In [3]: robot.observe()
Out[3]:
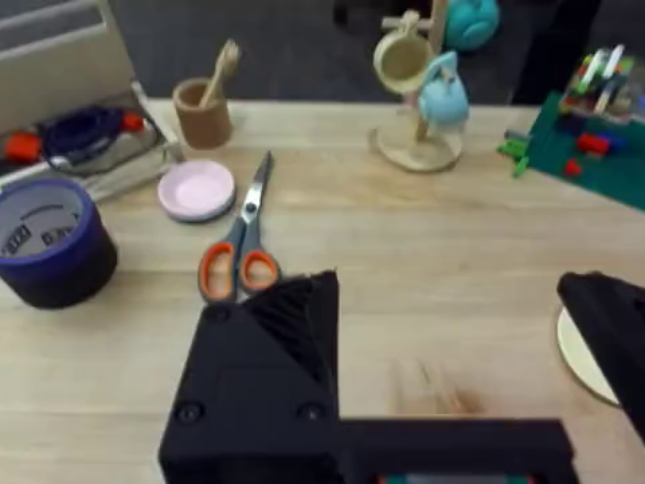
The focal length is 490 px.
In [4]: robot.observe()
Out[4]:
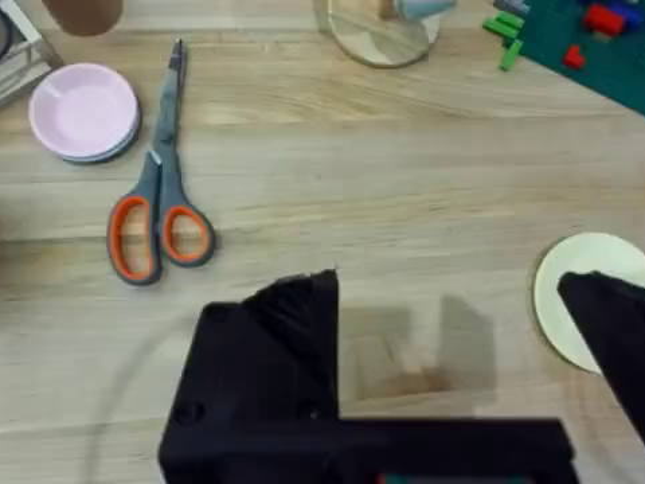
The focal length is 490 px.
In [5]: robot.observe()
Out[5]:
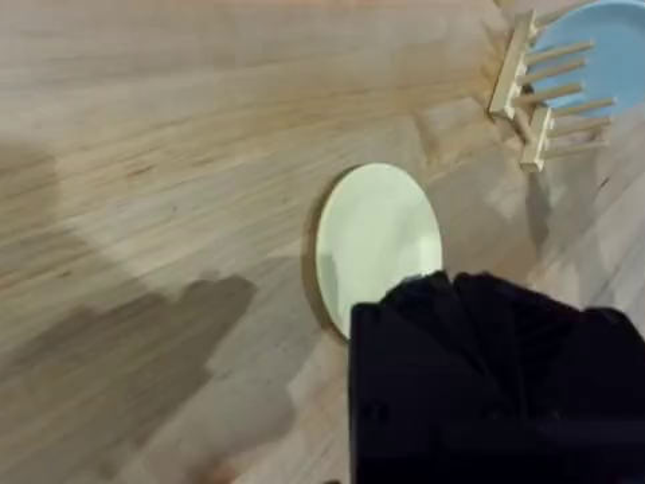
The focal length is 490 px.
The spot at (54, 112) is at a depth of 18.7 centimeters.
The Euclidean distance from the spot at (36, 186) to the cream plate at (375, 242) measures 18.2 centimeters.
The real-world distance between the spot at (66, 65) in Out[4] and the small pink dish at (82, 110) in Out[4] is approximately 5.2 centimeters.
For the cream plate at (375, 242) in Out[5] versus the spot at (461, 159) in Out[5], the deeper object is the spot at (461, 159) in Out[5].
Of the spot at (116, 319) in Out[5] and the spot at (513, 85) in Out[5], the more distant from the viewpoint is the spot at (513, 85) in Out[5].
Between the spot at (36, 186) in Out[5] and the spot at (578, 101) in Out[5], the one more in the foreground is the spot at (36, 186) in Out[5].
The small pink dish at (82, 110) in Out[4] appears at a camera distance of 39.8 centimeters.
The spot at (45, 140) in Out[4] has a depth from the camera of 38.3 centimeters.
